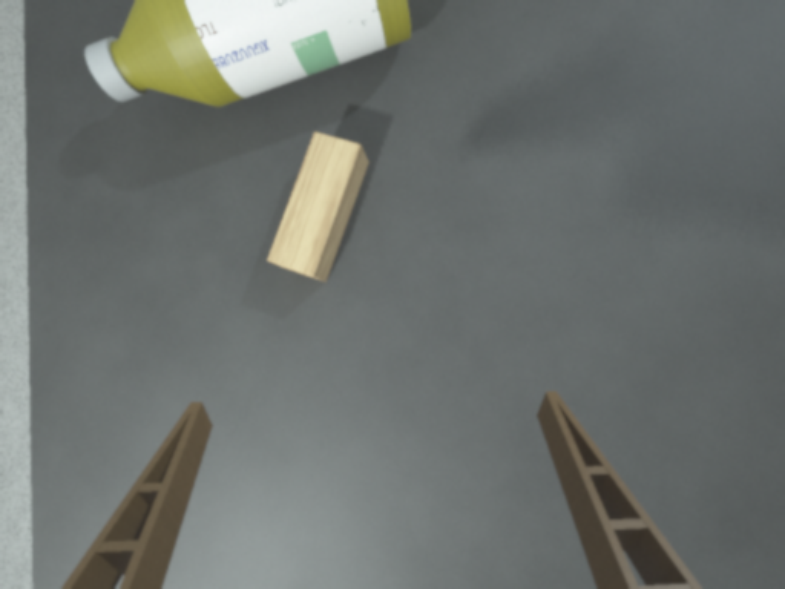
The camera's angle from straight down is 9 deg.
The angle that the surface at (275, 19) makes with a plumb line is 41 deg.
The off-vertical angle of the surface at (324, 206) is 90 deg.
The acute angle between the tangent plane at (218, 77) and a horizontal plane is 76 deg.
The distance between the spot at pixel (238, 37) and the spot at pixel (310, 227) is 10 cm.
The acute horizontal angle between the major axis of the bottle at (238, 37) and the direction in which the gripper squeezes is 14 deg.
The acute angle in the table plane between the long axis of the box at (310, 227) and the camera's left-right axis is 71 deg.
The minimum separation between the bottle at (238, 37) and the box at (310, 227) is 3 cm.
